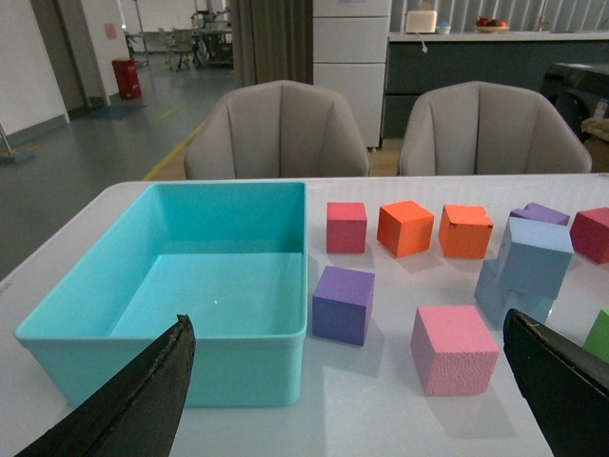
Seen from the wrist camera, the turquoise bin seen at (205,328) is offset from the fingertips by 12.6 centimeters to the left.
From the lens, the turquoise bin seen at (205,328) is about 44.8 centimeters away.
